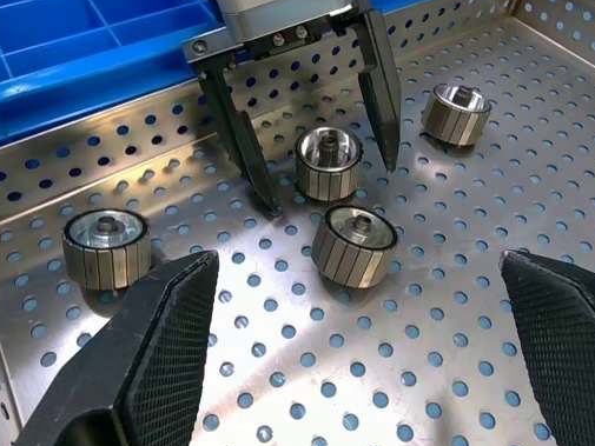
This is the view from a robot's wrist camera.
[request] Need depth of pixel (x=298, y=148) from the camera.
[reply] Approx. 23.8 centimetres
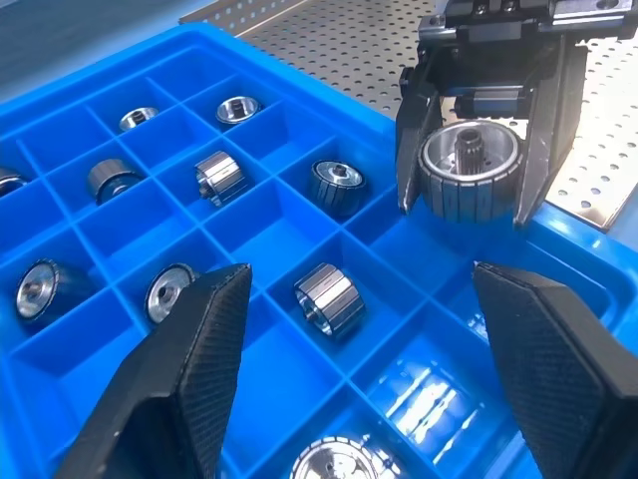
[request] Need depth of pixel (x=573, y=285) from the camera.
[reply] Approx. 16.8 centimetres
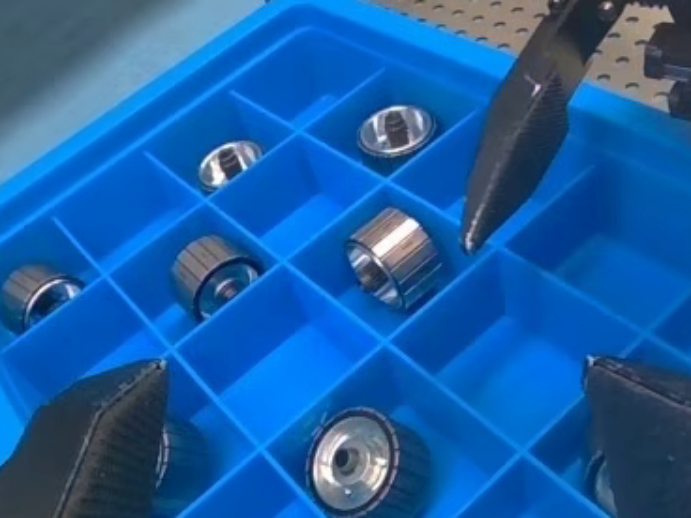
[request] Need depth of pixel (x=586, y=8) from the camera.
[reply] Approx. 20.0 centimetres
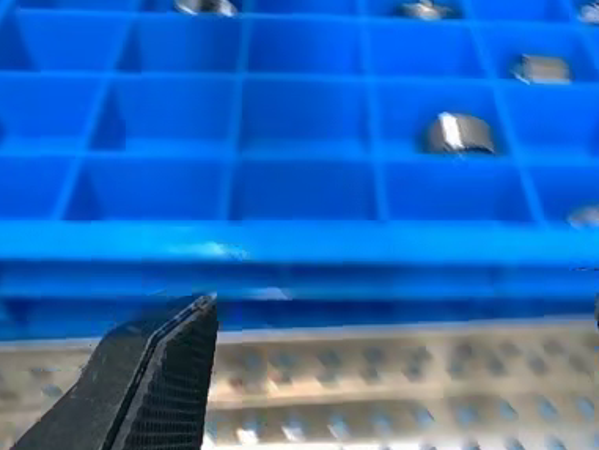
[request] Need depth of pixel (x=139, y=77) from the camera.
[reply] Approx. 26.8 centimetres
